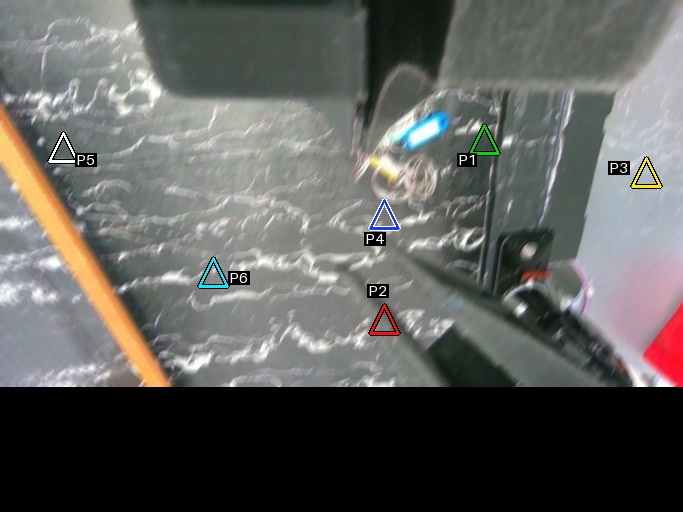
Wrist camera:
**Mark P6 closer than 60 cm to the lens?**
Yes.

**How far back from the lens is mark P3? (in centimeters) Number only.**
40.7

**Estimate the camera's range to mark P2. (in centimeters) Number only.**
15.1

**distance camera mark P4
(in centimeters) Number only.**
37.2

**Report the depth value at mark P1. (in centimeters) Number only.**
35.4

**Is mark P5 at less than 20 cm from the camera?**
No.

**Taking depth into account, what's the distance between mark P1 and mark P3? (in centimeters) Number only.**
22.3

